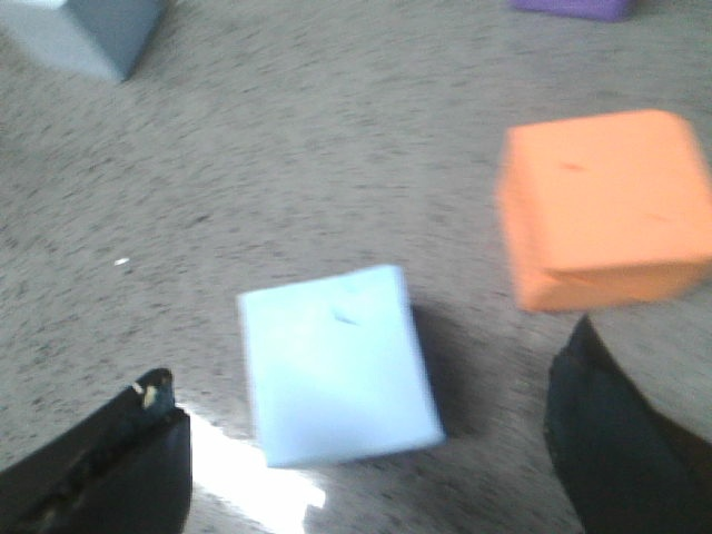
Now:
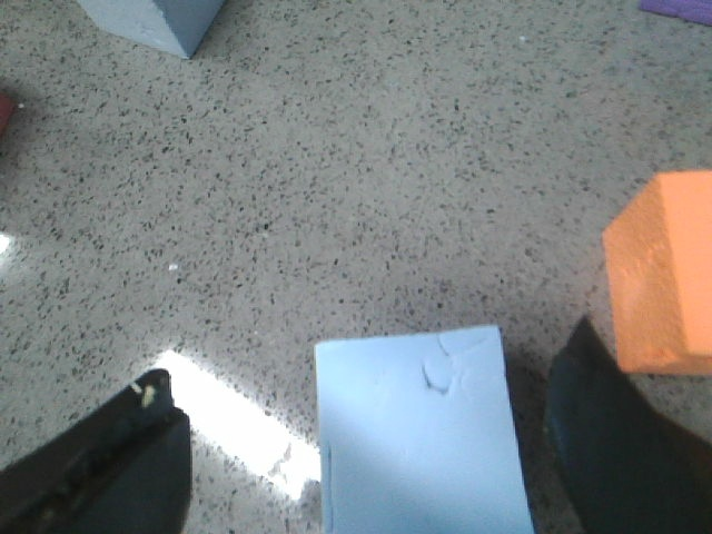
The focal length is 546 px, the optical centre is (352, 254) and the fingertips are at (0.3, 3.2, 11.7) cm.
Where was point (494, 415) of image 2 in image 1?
[396, 338]
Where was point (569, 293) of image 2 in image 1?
[473, 249]
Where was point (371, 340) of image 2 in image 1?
[287, 287]
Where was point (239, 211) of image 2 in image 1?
[178, 208]
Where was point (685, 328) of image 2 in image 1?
[553, 251]
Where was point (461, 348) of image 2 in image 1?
[364, 285]
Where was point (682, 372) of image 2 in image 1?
[568, 301]
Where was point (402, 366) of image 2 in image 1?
[315, 305]
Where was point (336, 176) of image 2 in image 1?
[263, 169]
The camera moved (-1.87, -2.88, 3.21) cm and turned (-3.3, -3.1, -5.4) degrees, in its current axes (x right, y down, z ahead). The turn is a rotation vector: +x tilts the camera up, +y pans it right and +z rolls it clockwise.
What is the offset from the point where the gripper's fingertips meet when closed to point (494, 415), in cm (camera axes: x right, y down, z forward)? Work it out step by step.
Same point in image 1: (396, 338)
Lens distortion: small
With the camera's turn undone = (396, 338) rotated by (3.3, 3.1, 5.4) degrees = (419, 312)
Parallax in y = 312 - 415 = -103 px
Pixels from centre = 312 - 254 = 58 px
Depth = (focal length · move down - pixels from centre · move ahead) / parallax = (546 · (-2.88) - 58 · 3.21) / (-103) = (-1572.48 - 186.18) / (-103) = -1758.66 / (-103) = 17.1 cm
Right of the camera = (x - centre x) · depth / focal length = (494 - 352) · 17.1 / 546 = 4.4 cm
Down from the camera = (y - centre y) · depth / focal length = (415 - 254) · 17.1 / 546 = 5.0 cm
From the fingertips = (right, down, depth) - fingertips = (4.4, 5.0, 17.1) - (0.3, 3.2, 11.7) = (4.1, 1.8, 5.4) cm
Between the fingers? no
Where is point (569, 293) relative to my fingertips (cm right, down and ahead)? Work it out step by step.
Same point in image 1: (473, 249)
Lens distortion: small
With the camera's turn undone = (473, 249) rotated by (3.3, 3.1, 5.4) degrees = (506, 230)
Parallax in x = 506 - 569 = -63 px
Pixels from centre = 506 - 352 = 154 px
Depth = (focal length · move right - pixels from centre · move ahead) / parallax = (546 · (-1.87) - 154 · 3.21) / (-63) = (-1021.02 - 494.34) / (-63) = -1515.36 / (-63) = 24.1 cm
Right of the camera = (x - centre x) · depth / focal length = (569 - 352) · 24.1 / 546 = 9.6 cm
Down from the camera = (y - centre y) · depth / focal length = (293 - 254) · 24.1 / 546 = 1.7 cm
From the fingertips = (right, down, depth) - fingertips = (9.6, 1.7, 24.1) - (0.3, 3.2, 11.7) = (9.3, -1.5, 12.4) cm
Between the fingers? no
